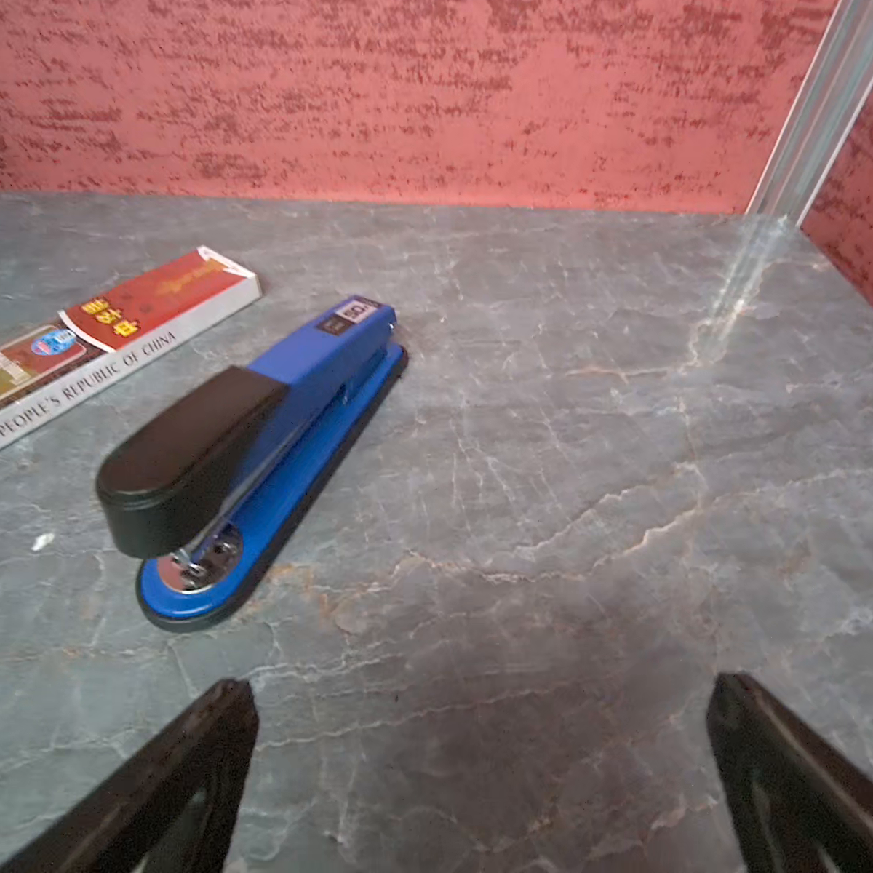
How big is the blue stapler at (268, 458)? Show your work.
True size ≈ 14.8 cm
Endpoints: (137, 557), (407, 355)
Size in the image = √((407 - 137)² + (557 - 355)²) = 337 px
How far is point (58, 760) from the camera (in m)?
0.15
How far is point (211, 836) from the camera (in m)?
0.08
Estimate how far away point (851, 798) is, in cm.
6.7
